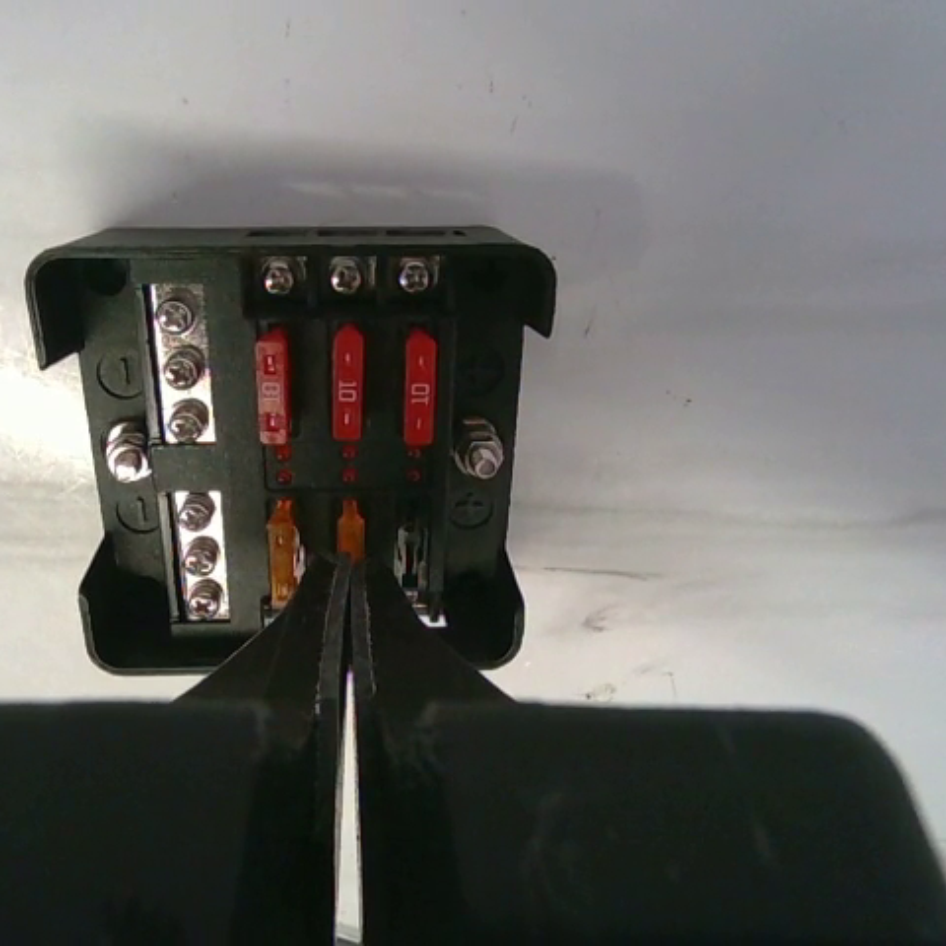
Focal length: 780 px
### How far away from the viewer does the fuse box near column 300, row 393 sit in mm? No need to be exact. Number only.
137

### Hey, is the hand aimed at the fuse box near column 300, row 393 to within about 20 mm? Write 1 for yes and 0 for no.
0

